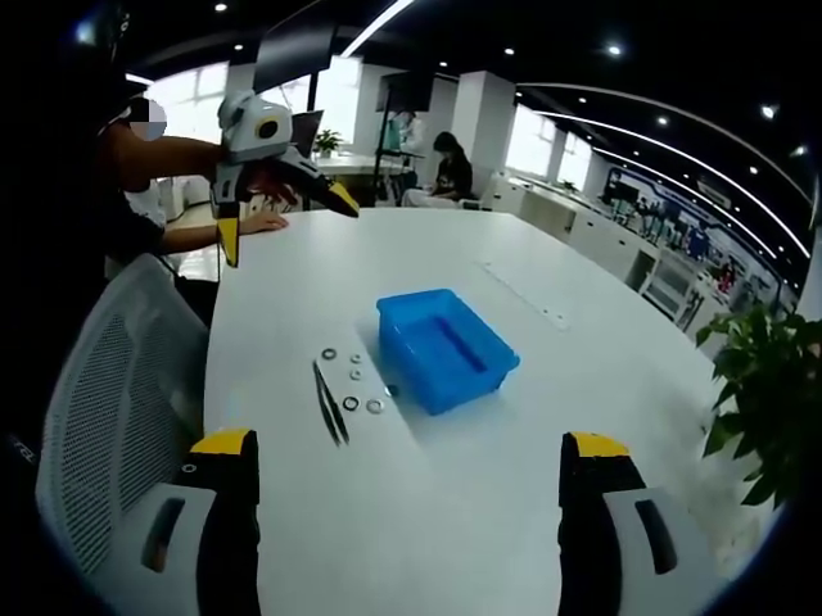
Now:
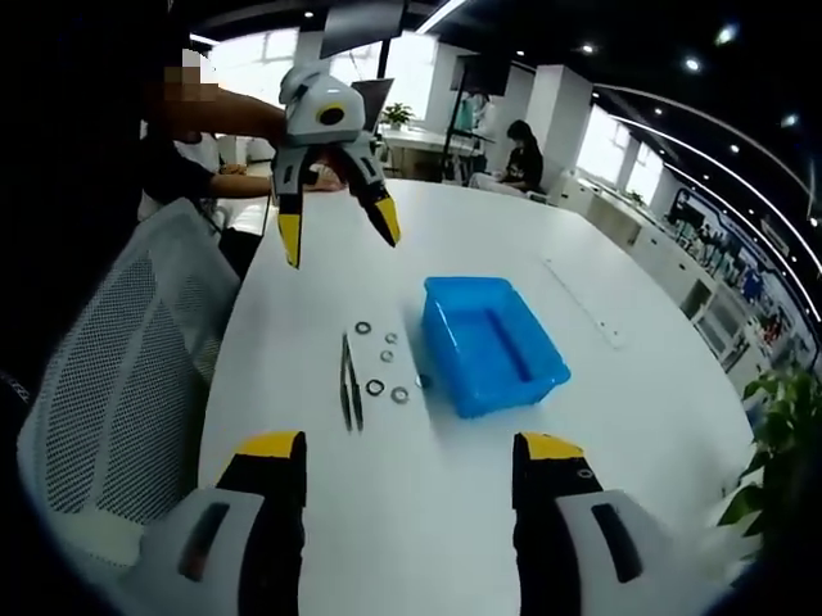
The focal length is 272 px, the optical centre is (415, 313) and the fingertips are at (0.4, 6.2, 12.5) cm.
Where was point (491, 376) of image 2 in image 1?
[450, 375]
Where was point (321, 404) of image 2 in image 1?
[308, 427]
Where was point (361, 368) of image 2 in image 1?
[335, 389]
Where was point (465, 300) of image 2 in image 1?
[415, 314]
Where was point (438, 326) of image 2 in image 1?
[395, 340]
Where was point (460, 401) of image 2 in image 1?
[427, 401]
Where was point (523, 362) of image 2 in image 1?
[476, 357]
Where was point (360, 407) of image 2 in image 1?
[342, 423]
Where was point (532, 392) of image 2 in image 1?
[489, 381]
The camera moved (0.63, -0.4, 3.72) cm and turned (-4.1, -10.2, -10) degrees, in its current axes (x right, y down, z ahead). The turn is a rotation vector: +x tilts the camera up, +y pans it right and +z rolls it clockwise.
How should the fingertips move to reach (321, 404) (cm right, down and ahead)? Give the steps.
Same point in image 1: (308, 427)
Lens distortion: too large to triangulate
Depth ≈ 23.7 cm
Right of the camera ≈ -8.9 cm
Down from the camera ≈ 8.7 cm
Offset = (right, down, depth) − fingertips = (-8.9, 8.7, 23.7) − (0.4, 6.2, 12.5) = (-9.3, 2.5, 11.2) cm
If I closed now, would that point be between the fingertips? no
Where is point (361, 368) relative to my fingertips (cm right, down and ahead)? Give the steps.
Same point in image 1: (335, 389)
Lens distortion: too large to triangulate
Depth ≈ 27.7 cm
Right of the camera ≈ -5.6 cm
Down from the camera ≈ 5.9 cm
Offset = (right, down, depth) − fingertips = (-5.6, 5.9, 27.7) − (0.4, 6.2, 12.5) = (-6.0, -0.3, 15.2) cm
If I closed now, would that point be between the fingertips? no
